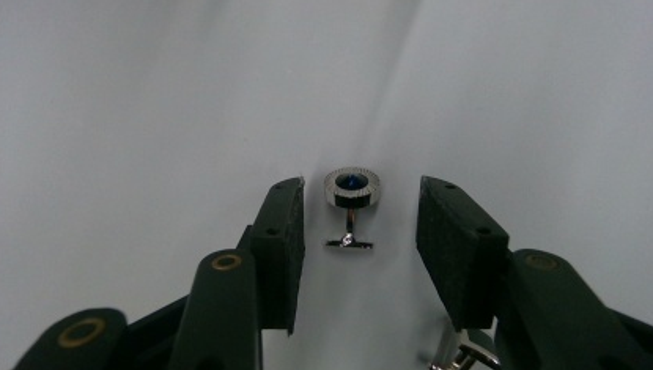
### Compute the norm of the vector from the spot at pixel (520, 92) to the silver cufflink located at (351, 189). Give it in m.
About 0.069 m apart.

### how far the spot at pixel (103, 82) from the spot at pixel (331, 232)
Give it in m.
Looks like 0.104 m.

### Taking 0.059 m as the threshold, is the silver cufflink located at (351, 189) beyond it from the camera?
Yep.

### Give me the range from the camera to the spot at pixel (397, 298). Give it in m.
I'd estimate 0.119 m.

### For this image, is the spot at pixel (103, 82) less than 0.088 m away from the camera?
Nope.

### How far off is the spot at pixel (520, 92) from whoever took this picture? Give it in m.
Approximately 0.120 m.

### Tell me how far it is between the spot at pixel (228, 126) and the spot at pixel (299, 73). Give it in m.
Just about 0.033 m.

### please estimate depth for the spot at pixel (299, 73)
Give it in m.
Its depth is about 0.126 m.

